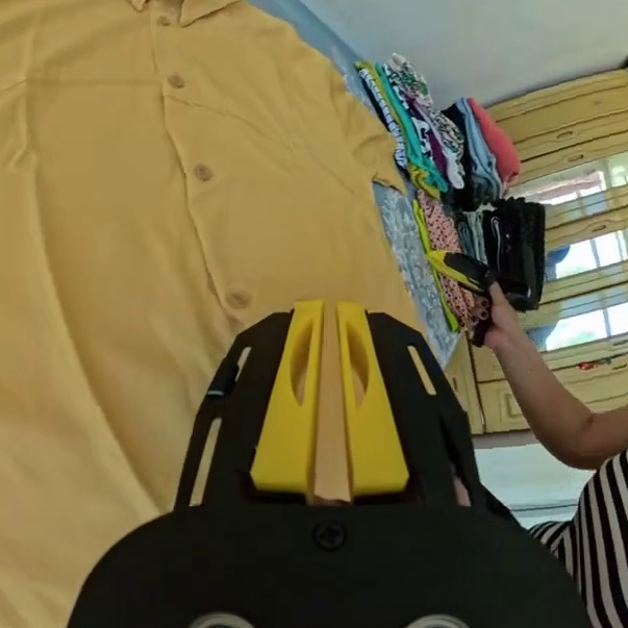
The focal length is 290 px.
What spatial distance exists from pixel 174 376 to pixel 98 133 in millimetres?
188

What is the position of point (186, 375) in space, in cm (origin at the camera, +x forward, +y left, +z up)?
(18.6, 8.6, -4.1)

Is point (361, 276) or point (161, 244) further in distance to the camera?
point (361, 276)

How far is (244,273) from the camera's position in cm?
24.9

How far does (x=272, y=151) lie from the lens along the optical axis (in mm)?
313

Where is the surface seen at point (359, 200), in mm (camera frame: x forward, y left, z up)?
(443, -72, 181)

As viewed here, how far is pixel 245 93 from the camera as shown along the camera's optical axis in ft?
0.96

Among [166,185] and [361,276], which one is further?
[361,276]

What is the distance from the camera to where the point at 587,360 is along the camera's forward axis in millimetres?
1275

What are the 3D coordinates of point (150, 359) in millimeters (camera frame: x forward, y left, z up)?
(170, 105, -29)

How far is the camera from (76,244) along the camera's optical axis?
0.15 meters

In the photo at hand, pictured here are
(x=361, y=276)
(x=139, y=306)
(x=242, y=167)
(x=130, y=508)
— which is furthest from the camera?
(x=361, y=276)

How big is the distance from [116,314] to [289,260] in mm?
178

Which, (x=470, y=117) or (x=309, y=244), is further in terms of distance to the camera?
(x=470, y=117)

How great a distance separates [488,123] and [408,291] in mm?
1047

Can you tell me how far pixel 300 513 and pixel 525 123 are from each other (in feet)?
6.60

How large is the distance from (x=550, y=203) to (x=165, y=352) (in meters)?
1.89

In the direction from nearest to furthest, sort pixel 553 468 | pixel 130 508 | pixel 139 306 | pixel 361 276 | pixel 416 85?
pixel 130 508, pixel 139 306, pixel 361 276, pixel 416 85, pixel 553 468

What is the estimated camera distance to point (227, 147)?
0.26 m

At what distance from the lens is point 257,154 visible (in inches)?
11.55

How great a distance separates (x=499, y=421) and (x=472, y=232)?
1377 mm

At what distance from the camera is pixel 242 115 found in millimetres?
283

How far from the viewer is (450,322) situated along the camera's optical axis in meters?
0.74
